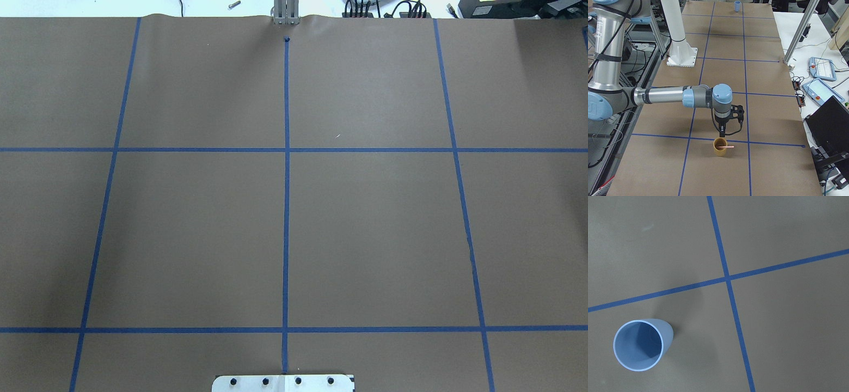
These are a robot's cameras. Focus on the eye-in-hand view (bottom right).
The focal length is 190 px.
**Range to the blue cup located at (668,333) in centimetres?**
Close to 35.0 cm.

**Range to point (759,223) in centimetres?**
Close to 39.6 cm.

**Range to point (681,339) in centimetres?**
Close to 39.8 cm.

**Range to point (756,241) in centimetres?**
Close to 39.5 cm.

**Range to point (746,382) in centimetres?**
Close to 39.3 cm.

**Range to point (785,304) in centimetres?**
Close to 39.2 cm.

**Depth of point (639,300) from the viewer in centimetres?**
Maybe 40.2 cm.

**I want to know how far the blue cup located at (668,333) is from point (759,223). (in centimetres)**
About 28.6 cm apart.

